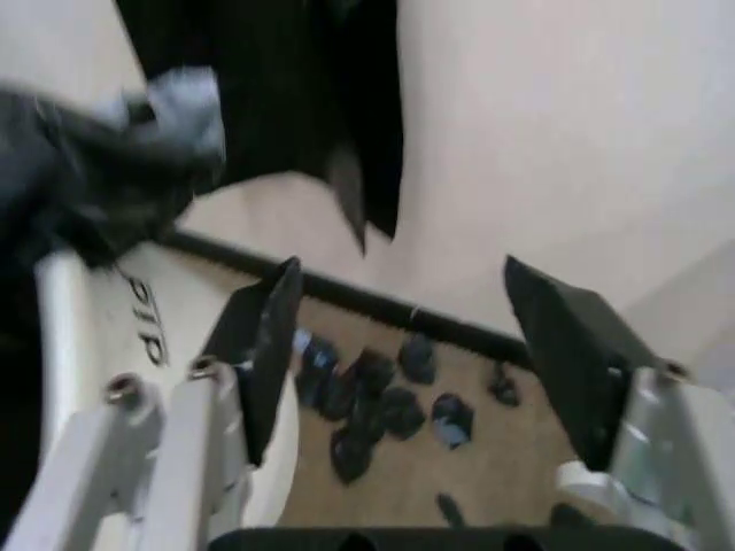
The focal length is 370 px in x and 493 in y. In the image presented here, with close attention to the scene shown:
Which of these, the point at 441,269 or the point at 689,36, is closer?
the point at 689,36

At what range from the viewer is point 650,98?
1.081 feet

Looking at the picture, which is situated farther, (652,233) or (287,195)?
(287,195)

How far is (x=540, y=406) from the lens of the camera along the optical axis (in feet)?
1.91

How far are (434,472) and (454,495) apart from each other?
35 millimetres

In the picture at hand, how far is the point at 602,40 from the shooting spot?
31.7 cm

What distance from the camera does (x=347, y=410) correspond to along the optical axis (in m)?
0.60

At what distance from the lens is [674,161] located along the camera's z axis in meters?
0.35

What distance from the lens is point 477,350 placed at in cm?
61.7

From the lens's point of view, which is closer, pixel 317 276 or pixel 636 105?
pixel 636 105

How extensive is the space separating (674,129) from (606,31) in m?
0.10

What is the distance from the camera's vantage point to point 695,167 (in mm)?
350

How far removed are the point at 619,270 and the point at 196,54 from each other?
0.51 m

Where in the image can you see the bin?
[98,333]

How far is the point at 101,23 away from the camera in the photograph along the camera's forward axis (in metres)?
0.48

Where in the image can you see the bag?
(103,162)

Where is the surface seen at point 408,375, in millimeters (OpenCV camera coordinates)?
(75, 121, 618)

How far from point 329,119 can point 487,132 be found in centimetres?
17.1

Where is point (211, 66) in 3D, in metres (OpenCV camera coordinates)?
(-0.163, -0.171, 0.400)
